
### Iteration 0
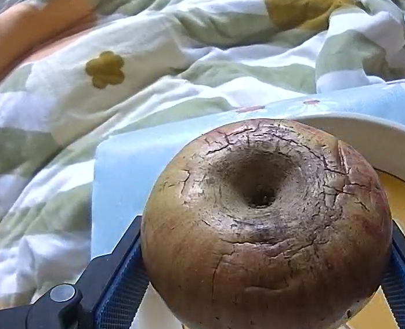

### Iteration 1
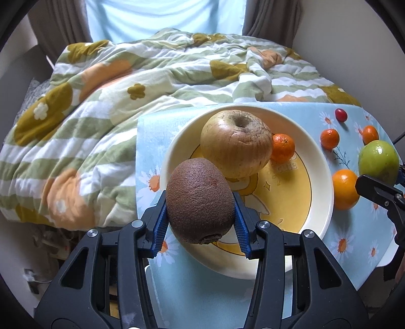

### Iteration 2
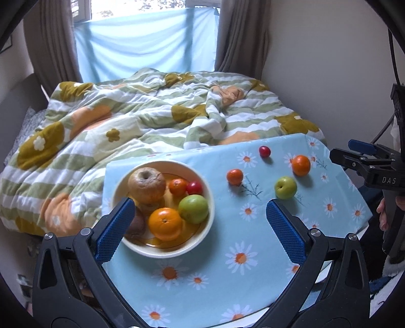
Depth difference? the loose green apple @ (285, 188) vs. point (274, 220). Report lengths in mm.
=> Approximately 201 millimetres
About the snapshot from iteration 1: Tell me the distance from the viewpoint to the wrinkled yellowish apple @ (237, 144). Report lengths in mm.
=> Approximately 124 millimetres
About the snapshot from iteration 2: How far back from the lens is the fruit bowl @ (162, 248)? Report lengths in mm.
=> Approximately 236 millimetres
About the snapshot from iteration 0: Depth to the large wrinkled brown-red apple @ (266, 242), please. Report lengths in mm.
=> Approximately 76 millimetres
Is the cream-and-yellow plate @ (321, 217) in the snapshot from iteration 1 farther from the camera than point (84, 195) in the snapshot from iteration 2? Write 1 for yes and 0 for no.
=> 0
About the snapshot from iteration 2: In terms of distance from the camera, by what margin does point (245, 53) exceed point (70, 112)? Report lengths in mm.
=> Approximately 575 millimetres
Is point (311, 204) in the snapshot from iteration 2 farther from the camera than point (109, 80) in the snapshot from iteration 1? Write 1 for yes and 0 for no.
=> 0
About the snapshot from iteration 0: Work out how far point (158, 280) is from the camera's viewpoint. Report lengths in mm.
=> Approximately 89 millimetres
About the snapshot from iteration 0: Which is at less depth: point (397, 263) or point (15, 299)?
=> Point (397, 263)
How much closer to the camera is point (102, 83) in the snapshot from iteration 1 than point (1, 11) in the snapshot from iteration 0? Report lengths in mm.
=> 143 millimetres
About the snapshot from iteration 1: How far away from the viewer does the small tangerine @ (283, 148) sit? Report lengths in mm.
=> Approximately 165 millimetres
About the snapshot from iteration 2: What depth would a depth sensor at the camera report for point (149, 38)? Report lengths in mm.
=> Approximately 1034 millimetres
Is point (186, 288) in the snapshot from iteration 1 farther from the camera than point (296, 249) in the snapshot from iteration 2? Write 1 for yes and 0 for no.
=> 1
